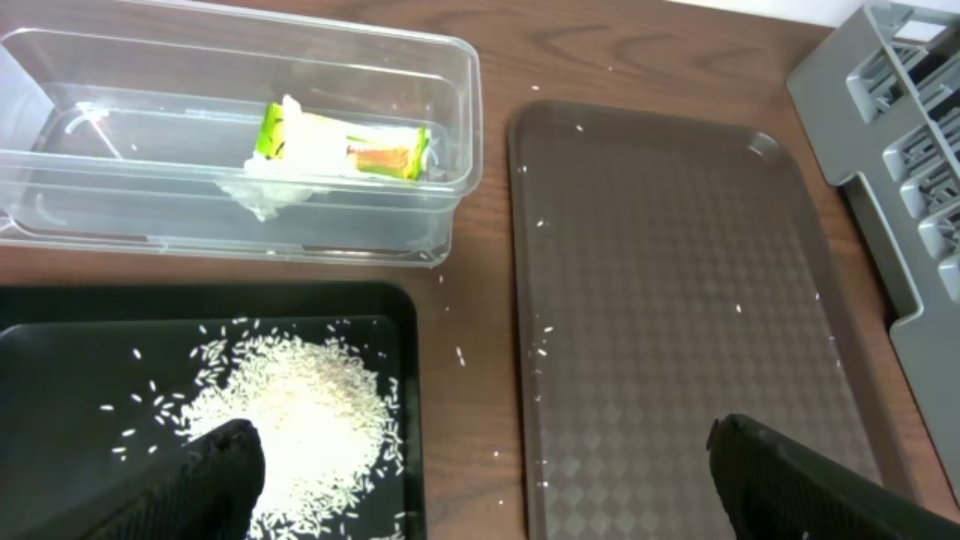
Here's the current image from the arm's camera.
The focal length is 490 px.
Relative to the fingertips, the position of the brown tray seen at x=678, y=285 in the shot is higher.
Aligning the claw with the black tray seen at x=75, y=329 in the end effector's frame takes 264 millimeters to the left and 100 millimeters down.
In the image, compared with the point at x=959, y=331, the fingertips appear lower.
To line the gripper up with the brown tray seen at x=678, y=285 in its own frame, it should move 167 millimeters to the right and 121 millimeters down.
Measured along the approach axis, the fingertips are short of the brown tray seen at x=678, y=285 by 296 millimeters.
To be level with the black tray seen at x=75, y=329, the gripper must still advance 193 millimeters.
